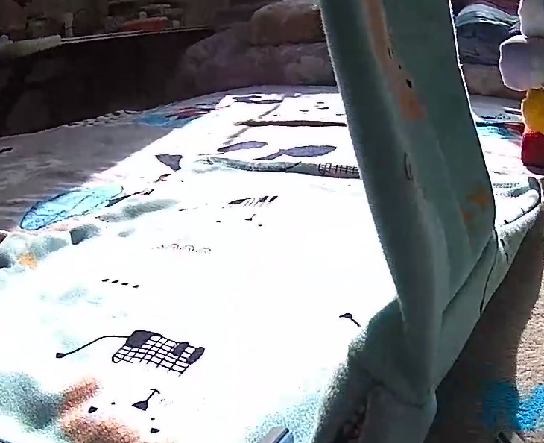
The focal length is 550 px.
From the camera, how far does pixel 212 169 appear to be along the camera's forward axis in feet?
1.68

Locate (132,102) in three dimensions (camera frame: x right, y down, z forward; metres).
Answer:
(-0.484, -0.409, 1.831)

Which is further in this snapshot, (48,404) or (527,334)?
(527,334)

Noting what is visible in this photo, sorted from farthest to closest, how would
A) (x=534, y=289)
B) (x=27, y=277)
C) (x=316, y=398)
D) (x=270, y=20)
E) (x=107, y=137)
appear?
(x=270, y=20) > (x=107, y=137) > (x=27, y=277) > (x=534, y=289) > (x=316, y=398)

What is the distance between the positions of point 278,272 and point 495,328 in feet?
0.37

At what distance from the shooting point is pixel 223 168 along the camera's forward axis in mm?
512

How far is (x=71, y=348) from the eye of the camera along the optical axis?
23.7cm

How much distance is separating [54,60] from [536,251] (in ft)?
5.12

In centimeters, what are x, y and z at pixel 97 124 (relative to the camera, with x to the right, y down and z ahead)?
(-34.5, -19.4, 104.7)

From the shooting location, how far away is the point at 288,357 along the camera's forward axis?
215mm

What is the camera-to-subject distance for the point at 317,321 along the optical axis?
0.779ft

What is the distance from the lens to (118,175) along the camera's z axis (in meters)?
0.57

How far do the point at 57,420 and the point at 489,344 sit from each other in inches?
7.21

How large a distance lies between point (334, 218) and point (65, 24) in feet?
6.40

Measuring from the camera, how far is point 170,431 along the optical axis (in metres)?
0.18

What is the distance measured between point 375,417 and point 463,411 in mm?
86

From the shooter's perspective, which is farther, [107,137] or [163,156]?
[107,137]

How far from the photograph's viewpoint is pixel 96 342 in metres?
0.24

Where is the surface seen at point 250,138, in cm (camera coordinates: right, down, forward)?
(-3.1, -10.9, 73.0)

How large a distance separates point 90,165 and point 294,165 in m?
0.29

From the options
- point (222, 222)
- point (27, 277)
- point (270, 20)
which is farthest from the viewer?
point (270, 20)

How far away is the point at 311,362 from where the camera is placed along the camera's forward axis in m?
0.21

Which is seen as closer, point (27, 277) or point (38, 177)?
point (27, 277)
